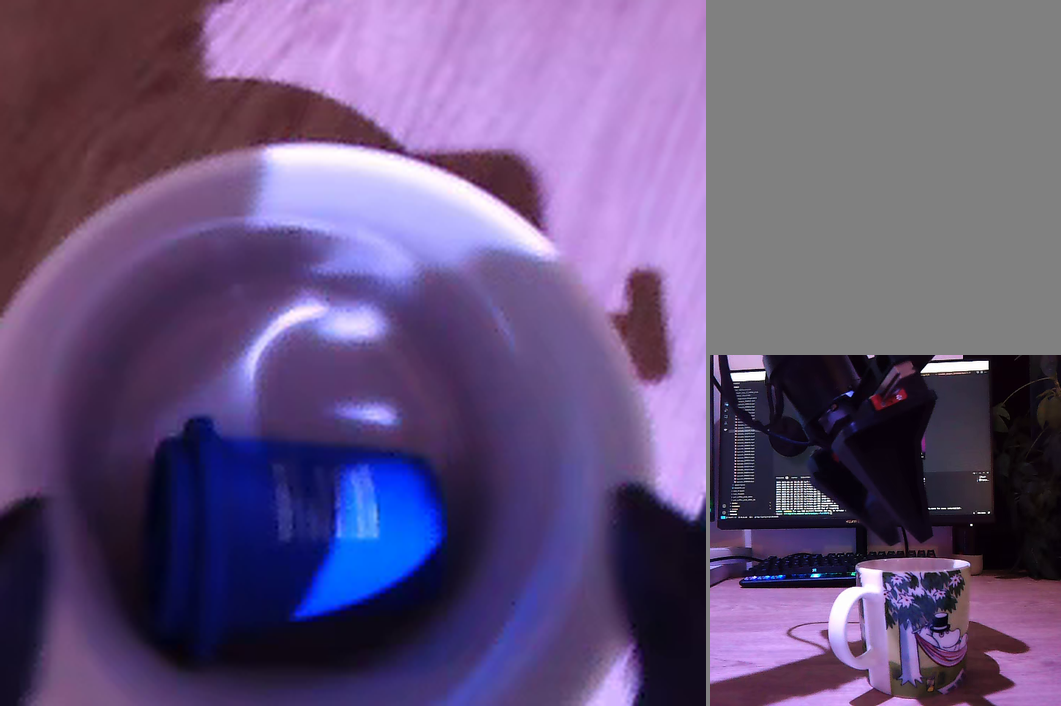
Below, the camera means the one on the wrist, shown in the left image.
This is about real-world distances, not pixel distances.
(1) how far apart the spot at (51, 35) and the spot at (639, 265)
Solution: It comes to 11.5 cm.
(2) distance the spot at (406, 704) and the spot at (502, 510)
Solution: It's about 3.1 cm.
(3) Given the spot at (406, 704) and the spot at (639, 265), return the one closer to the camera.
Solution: It's the spot at (406, 704).
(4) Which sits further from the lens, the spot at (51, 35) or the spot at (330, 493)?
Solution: The spot at (51, 35), I'd say.
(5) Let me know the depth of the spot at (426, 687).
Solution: I'd estimate 16.3 cm.
